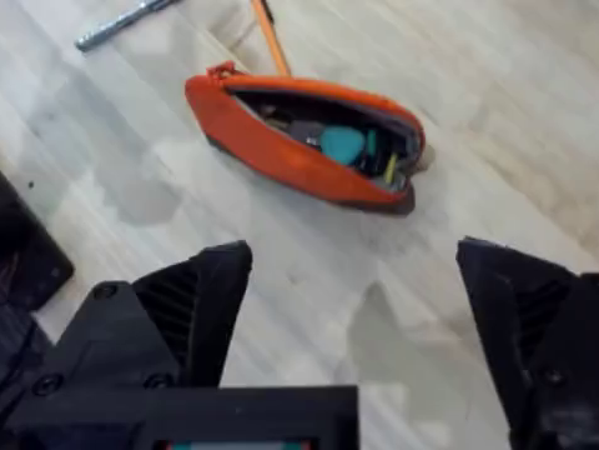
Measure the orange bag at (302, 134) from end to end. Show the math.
True size ≈ 22.2 cm
Endpoints: (189, 104), (415, 165)
Apparent size = √((415 - 189)² + (165 - 104)²) = 234 px
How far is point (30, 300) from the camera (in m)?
0.49
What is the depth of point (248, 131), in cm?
40.2
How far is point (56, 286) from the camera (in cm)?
49.1
